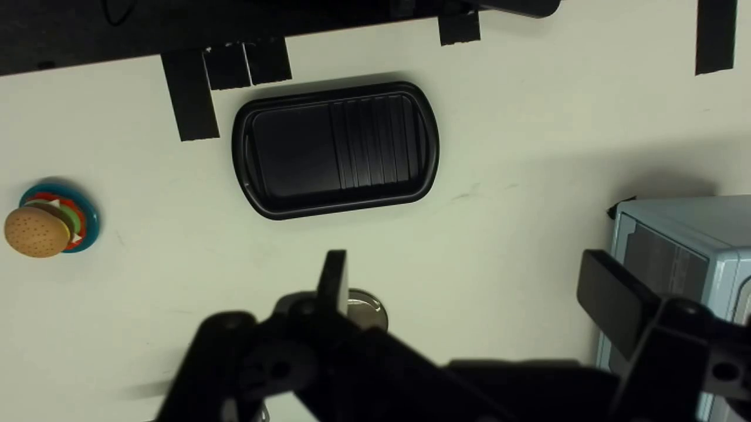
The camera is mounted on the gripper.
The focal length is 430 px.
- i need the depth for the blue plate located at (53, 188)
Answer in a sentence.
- The blue plate located at (53, 188) is at a depth of 54.9 centimeters.
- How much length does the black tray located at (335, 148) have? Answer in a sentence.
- A ruler laid along the black tray located at (335, 148) would read about 25.7 centimeters.
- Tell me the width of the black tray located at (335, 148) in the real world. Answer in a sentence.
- The physical width of the black tray located at (335, 148) comes out to 15.2 centimeters.
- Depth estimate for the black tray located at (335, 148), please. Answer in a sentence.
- From the viewpoint of this photo, the black tray located at (335, 148) is 55.1 centimeters away.
